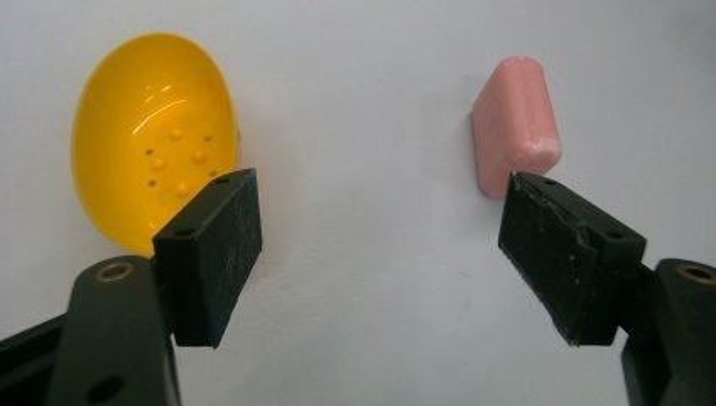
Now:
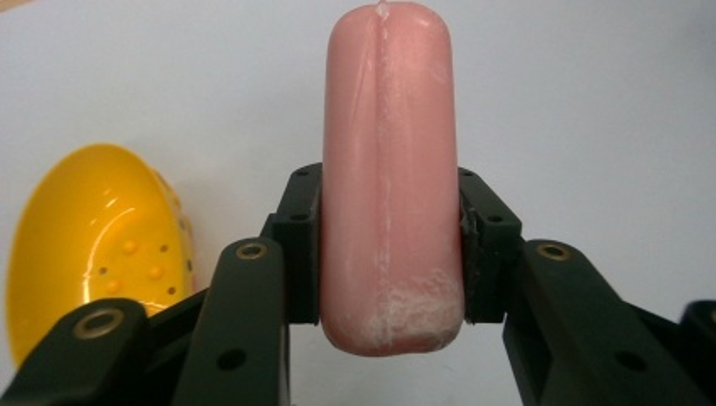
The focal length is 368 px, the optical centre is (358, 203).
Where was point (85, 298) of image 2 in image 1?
[131, 172]
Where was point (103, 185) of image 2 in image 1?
[161, 73]
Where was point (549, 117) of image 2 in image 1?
[558, 80]
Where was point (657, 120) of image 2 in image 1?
[654, 93]
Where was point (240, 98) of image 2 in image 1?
[279, 38]
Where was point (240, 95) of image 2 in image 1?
[280, 35]
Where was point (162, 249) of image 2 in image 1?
[207, 139]
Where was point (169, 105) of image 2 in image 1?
[214, 36]
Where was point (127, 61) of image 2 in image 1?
out of view
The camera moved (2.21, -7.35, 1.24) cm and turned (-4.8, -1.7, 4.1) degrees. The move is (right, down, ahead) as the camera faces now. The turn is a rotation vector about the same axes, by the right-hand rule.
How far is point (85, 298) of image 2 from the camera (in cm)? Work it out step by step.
Same point in image 1: (131, 172)
Lens distortion: small
Corrected for the turn = (131, 172) rotated by (4.8, 1.7, -4.1) degrees = (141, 157)
Disparity in y = 157 - 298 = -141 px
Pixels from centre = 157 - 203 = -46 px
Depth = (focal length * move down - pixels from centre * move ahead) / disparity = (368 * (-7.35) - (-46) * 1.24) / (-141) = (-2704.8 - (-57.04)) / (-141) = -2647.76 / (-141) = 18.8 cm
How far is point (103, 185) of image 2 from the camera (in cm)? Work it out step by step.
Same point in image 1: (161, 73)
Lens distortion: small
Corrected for the turn = (161, 73) rotated by (4.8, 1.7, -4.1) degrees = (159, 54)
Disparity in y = 54 - 185 = -131 px
Pixels from centre = 54 - 203 = -149 px
Depth = (focal length * move down - pixels from centre * move ahead) / disparity = (368 * (-7.35) - (-149) * 1.24) / (-131) = (-2704.8 - (-184.76)) / (-131) = -2520.04 / (-131) = 19.2 cm
